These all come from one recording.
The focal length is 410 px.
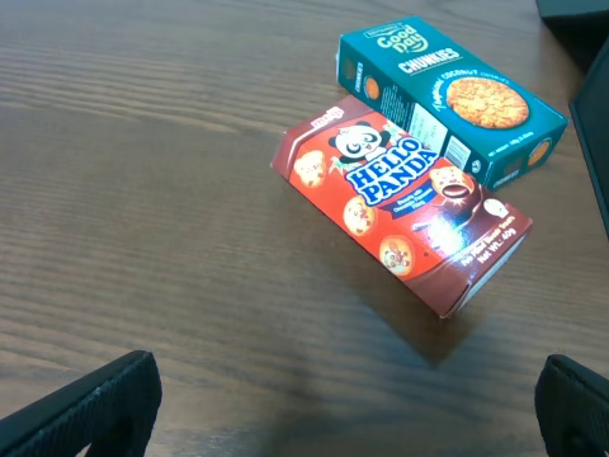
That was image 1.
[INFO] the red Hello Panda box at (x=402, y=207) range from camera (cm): 21.2
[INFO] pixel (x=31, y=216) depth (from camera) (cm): 26.5
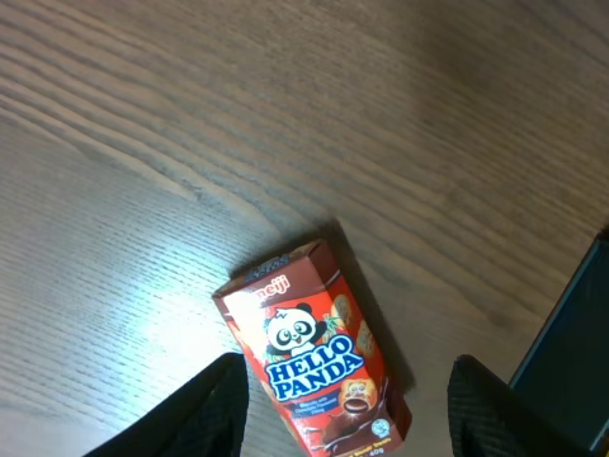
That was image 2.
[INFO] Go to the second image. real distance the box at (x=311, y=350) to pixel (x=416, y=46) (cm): 20.0
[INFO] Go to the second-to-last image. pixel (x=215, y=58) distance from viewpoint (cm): 37.0
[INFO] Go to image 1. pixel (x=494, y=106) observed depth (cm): 25.9
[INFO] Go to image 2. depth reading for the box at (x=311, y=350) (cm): 24.9
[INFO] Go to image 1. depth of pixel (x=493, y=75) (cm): 28.3
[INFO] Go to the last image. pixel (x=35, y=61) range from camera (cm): 26.6
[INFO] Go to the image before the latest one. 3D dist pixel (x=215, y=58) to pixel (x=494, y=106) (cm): 24.0
